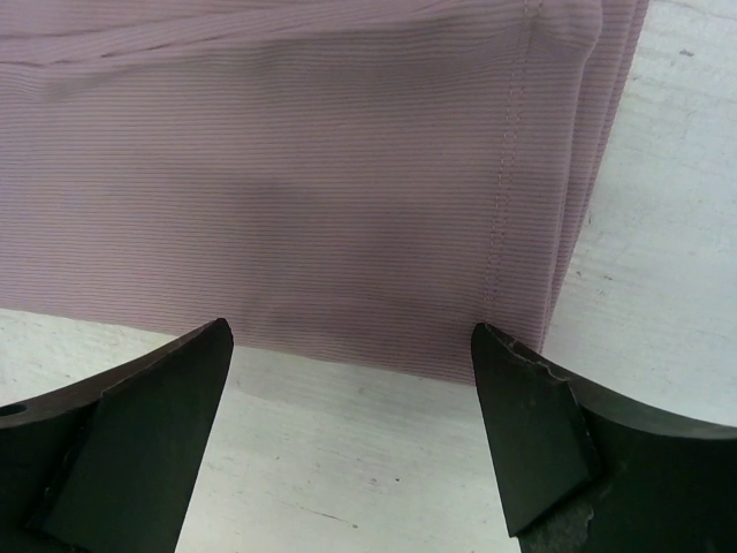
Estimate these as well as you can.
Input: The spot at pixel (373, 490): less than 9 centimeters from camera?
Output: no
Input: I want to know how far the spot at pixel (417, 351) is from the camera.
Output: approx. 16.2 centimeters
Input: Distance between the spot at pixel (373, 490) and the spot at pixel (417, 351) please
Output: approx. 8.4 centimeters
